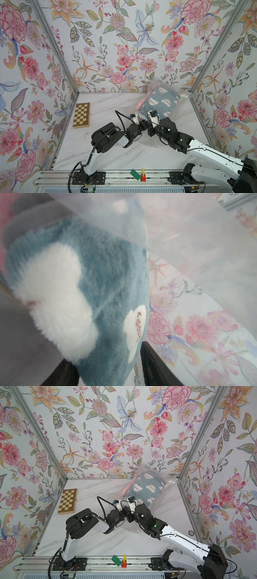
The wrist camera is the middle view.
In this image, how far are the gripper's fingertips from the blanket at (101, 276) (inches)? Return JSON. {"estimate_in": 2.5}
